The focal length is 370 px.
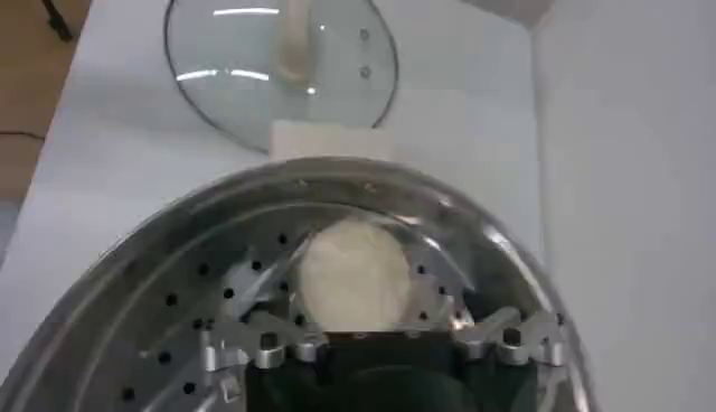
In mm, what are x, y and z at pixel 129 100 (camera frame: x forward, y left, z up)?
(391, 251, 120)

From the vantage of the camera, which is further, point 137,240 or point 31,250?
point 31,250

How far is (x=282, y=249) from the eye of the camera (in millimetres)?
250

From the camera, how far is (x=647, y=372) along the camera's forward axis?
367mm

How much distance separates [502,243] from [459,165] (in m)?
0.29

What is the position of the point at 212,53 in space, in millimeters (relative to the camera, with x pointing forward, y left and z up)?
(430, 177, 187)

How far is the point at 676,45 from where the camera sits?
38.7cm

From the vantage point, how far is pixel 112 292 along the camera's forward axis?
0.592 ft

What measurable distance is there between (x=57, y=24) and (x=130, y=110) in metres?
1.05

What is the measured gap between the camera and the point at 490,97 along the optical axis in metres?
0.54

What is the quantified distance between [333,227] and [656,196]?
0.36 m

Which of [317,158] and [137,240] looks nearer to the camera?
[137,240]

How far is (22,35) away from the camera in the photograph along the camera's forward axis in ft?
3.45

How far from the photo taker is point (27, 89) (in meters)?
1.01

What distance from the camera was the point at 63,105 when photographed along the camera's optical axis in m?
0.37

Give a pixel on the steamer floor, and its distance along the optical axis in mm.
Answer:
(158, 337), 214 mm

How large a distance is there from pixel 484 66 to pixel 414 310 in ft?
1.45

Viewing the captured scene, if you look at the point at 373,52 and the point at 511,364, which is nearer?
the point at 511,364
